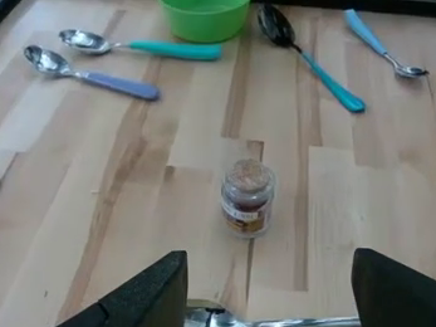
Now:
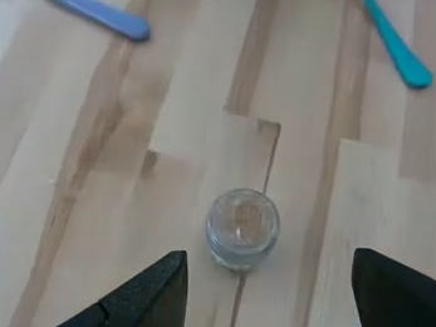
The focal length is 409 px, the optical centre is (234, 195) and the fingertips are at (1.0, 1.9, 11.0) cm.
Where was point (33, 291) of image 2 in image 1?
[86, 265]
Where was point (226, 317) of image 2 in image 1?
[243, 267]
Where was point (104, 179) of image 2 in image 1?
[136, 187]
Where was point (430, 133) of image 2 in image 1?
[372, 138]
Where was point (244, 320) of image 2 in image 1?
[257, 266]
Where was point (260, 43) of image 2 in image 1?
[240, 95]
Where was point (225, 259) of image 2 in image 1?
[236, 230]
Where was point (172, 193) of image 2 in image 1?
[189, 191]
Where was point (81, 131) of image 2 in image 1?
[114, 158]
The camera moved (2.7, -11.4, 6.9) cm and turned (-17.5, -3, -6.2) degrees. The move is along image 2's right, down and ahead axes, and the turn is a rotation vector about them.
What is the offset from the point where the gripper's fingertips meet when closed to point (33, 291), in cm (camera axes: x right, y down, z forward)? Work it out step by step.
Match in image 1: (86, 265)
Lens distortion: small
With the camera's turn undone = (86, 265) rotated by (17.5, 3, 6.2) degrees = (110, 124)
Parallax in y = 124 − 291 = -167 px
Pixels from centre = 124 − 195 = -71 px
Depth = (focal length × move down − pixels from centre × move ahead) ÷ parallax = (409 × (-11.4) − (-71) × 6.9) ÷ (-167) = (-4662.6 − (-489.9)) ÷ (-167) = -4172.7 ÷ (-167) = 25.0 cm
Right of the camera = (x − centre x) × depth ÷ focal length = (33 − 234) × 25.0 ÷ 409 = -12.3 cm
Down from the camera = (y − centre y) × depth ÷ focal length = (291 − 195) × 25.0 ÷ 409 = 5.9 cm
From the fingertips = (right, down, depth) − fingertips = (-12.3, 5.9, 25.0) − (1.0, 1.9, 11.0) = (-13.3, 4.0, 14.0) cm
Between the fingers? no
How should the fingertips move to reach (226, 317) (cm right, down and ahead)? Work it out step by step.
Match in image 1: (243, 267)
Lens distortion: small
With the camera's turn undone = (243, 267) rotated by (17.5, 3, 6.2) degrees = (263, 143)
Parallax in y = 143 − 317 = -174 px
Pixels from centre = 143 − 195 = -52 px
Depth = (focal length × move down − pixels from centre × move ahead) ÷ parallax = (409 × (-11.4) − (-52) × 6.9) ÷ (-174) = (-4662.6 − (-358.8)) ÷ (-174) = -4303.8 ÷ (-174) = 24.7 cm
Right of the camera = (x − centre x) × depth ÷ focal length = (226 − 234) × 24.7 ÷ 409 = -0.5 cm
Down from the camera = (y − centre y) × depth ÷ focal length = (317 − 195) × 24.7 ÷ 409 = 7.4 cm
From the fingertips = (right, down, depth) − fingertips = (-0.5, 7.4, 24.7) − (1.0, 1.9, 11.0) = (-1.5, 5.5, 13.7) cm
Between the fingers? no
